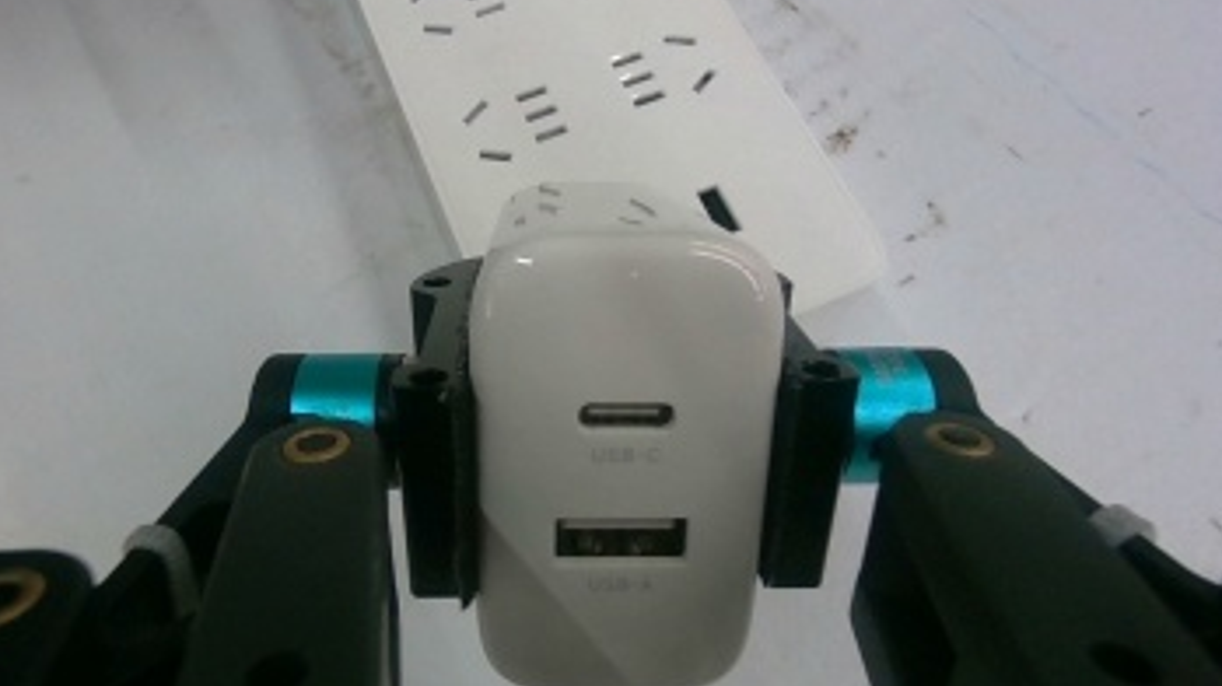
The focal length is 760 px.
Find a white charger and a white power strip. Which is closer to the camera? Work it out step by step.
White charger: pixel (628, 302), depth ~ 8.3 cm
White power strip: pixel (575, 64), depth ~ 18.7 cm
Depths: 8.3 < 18.7
Closer to the camera: white charger
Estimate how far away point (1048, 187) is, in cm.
20.1
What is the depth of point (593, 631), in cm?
9.4
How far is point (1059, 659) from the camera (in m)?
0.05
